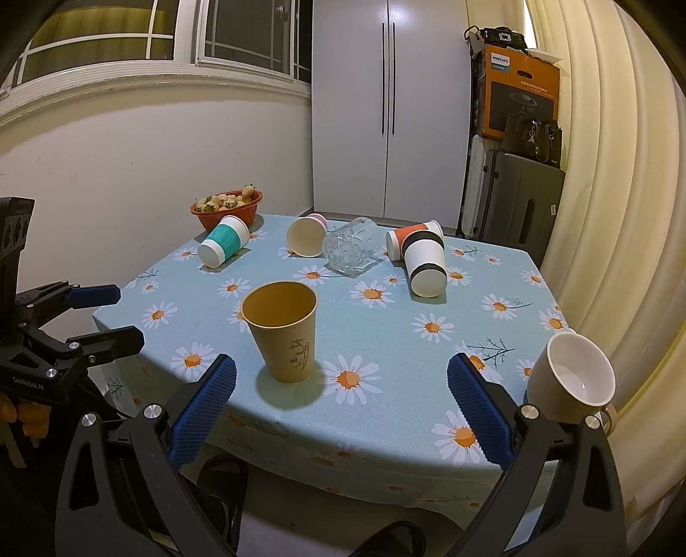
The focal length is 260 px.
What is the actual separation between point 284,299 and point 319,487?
0.32 meters

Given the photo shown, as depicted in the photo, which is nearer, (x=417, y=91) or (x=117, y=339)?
(x=117, y=339)

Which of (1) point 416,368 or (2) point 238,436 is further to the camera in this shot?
(2) point 238,436

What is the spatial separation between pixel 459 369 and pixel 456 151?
5.357ft

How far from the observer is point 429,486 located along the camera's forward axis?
0.20 meters

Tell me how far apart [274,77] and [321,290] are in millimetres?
1306

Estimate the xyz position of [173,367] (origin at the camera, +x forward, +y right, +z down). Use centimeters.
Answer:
(25.9, -19.9, 9.9)

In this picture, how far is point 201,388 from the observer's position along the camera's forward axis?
0.08 m

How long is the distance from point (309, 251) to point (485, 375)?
1.166ft

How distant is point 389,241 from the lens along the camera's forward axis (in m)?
0.46

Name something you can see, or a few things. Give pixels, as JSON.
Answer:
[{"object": "beige mug", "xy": [573, 376]}]

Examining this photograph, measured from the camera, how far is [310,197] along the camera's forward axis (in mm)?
1800

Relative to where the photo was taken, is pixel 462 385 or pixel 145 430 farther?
pixel 462 385

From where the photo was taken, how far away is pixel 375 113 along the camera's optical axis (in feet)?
4.45

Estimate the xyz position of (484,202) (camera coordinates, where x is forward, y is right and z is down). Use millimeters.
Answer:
(1158, 738, -420)

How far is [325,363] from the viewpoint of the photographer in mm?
281

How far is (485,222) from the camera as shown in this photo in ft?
3.71

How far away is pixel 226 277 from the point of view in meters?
0.43
